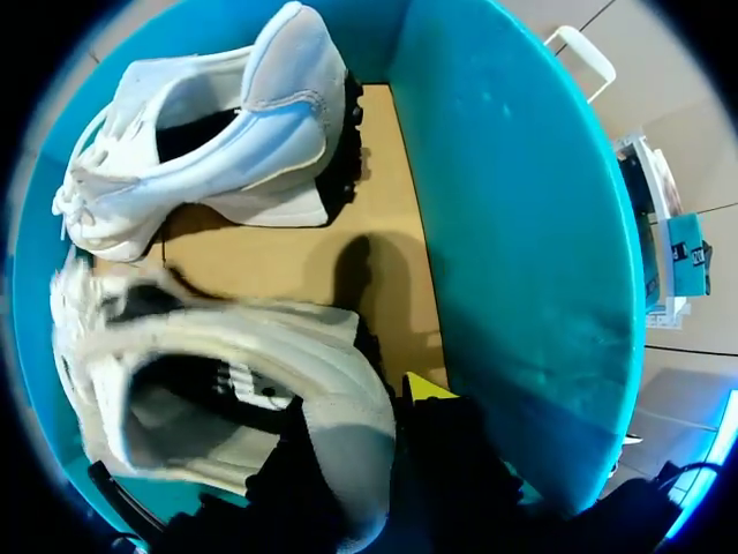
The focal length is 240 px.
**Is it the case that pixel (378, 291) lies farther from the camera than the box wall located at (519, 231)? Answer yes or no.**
Yes.

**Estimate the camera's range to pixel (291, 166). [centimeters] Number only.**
9.2

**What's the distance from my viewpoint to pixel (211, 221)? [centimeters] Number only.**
14.3

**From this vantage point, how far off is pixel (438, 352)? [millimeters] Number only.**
166

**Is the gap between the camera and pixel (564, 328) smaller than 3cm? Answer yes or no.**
No.

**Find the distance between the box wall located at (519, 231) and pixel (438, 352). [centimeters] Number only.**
11.3

